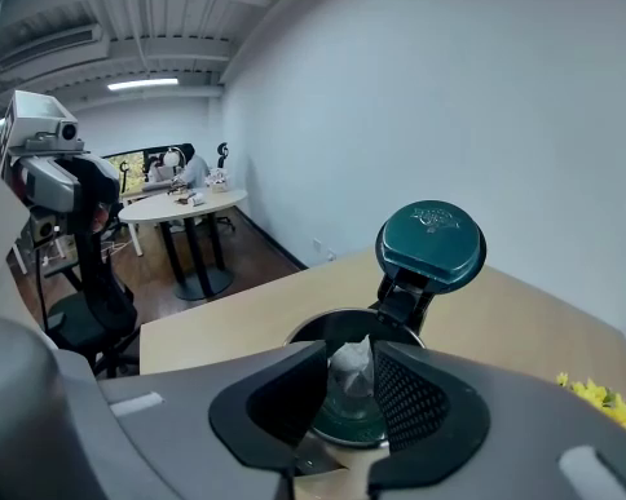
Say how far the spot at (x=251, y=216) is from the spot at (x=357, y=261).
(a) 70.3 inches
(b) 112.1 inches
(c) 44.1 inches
(b)
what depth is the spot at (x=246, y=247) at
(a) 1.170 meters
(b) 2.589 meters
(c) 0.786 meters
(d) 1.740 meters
(b)
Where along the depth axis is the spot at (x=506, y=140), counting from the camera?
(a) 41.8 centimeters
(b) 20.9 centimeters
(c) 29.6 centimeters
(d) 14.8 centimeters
(a)
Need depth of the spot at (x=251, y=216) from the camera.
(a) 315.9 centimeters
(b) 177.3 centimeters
(a)
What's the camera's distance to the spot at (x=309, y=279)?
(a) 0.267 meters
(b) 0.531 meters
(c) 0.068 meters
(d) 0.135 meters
(b)
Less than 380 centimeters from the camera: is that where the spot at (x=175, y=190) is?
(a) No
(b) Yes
(b)
